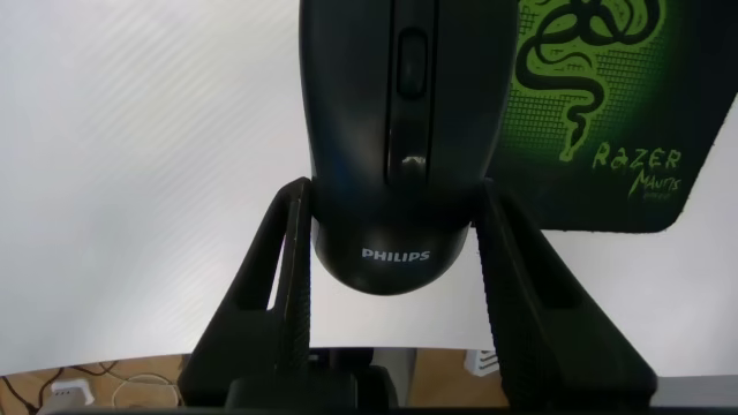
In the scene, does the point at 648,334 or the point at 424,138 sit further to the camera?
the point at 648,334

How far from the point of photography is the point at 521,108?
9.52 inches

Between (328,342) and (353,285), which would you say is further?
(328,342)

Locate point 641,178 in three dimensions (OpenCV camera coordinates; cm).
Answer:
(20.9, -2.1, 27.6)

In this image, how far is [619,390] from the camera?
6.3cm

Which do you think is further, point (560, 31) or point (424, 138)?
point (560, 31)

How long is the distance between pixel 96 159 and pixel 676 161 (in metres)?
0.395

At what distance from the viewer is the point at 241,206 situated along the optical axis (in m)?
0.242

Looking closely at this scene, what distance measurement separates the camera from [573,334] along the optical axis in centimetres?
7.2

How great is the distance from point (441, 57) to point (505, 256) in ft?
0.171

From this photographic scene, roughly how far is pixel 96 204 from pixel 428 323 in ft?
0.816

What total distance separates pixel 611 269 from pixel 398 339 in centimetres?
18.7

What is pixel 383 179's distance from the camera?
3.97 inches

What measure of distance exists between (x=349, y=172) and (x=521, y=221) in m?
0.049

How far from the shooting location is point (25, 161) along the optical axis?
0.698 feet

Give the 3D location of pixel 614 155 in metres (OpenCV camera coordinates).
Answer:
(0.181, -0.037, 0.265)

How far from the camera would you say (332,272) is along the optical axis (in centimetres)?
12.7

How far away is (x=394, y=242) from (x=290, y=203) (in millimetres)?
33

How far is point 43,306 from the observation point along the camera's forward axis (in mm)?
247

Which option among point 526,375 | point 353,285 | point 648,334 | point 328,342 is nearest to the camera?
point 526,375

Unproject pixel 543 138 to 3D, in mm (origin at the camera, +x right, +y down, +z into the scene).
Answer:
(124, -46, 253)

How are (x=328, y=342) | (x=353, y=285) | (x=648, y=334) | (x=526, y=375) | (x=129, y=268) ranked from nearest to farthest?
(x=526, y=375) → (x=353, y=285) → (x=129, y=268) → (x=328, y=342) → (x=648, y=334)

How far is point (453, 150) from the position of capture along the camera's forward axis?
0.328ft
